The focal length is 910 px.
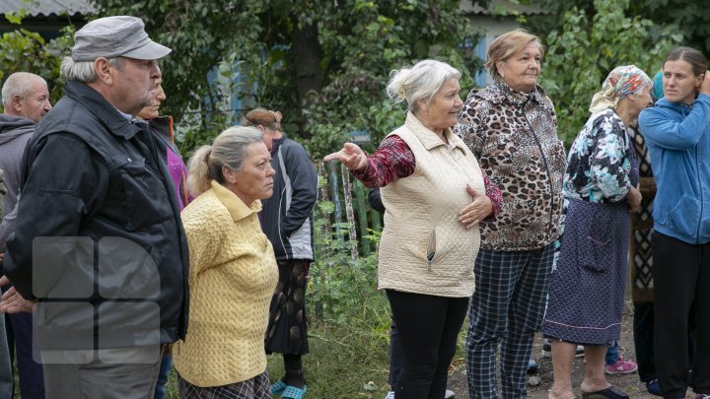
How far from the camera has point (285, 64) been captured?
1098cm

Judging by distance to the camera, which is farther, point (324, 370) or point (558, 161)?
point (324, 370)

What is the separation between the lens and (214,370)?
365cm

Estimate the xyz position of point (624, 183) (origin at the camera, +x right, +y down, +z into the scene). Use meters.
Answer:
(1.48, -0.09, 5.01)

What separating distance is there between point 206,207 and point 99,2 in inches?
280

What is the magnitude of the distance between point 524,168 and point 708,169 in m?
1.15

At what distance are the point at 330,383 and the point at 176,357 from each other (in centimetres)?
215

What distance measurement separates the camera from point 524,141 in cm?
460

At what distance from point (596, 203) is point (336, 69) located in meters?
5.74

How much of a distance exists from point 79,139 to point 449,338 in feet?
7.08

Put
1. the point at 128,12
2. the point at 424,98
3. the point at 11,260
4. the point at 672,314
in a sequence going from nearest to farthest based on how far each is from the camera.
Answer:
the point at 11,260, the point at 424,98, the point at 672,314, the point at 128,12

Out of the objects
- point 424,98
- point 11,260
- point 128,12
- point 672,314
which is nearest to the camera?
point 11,260

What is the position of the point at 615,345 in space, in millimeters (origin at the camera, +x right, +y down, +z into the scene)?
(1709, 956, 5977)

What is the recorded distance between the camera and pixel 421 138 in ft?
13.8

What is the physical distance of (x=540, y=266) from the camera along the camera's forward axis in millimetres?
4742

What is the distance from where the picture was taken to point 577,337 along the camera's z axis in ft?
17.1

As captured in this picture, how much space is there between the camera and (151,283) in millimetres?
2988

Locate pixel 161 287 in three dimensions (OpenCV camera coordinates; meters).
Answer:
(-0.64, 0.29, 3.02)

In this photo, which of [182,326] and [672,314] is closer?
[182,326]

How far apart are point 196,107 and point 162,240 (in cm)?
759

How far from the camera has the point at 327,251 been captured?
7.27 meters

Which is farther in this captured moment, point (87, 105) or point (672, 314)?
point (672, 314)

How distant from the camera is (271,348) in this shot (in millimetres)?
5633
